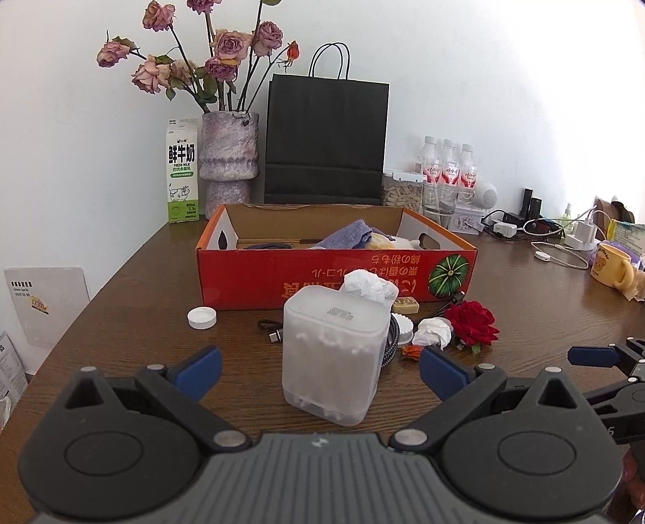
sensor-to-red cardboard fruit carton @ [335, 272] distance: 324 mm
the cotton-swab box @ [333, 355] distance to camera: 176 mm
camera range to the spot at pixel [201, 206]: 683 mm
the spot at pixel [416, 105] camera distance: 714 mm
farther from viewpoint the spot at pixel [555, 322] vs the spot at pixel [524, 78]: The spot at pixel [524, 78]
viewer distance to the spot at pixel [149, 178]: 682 mm
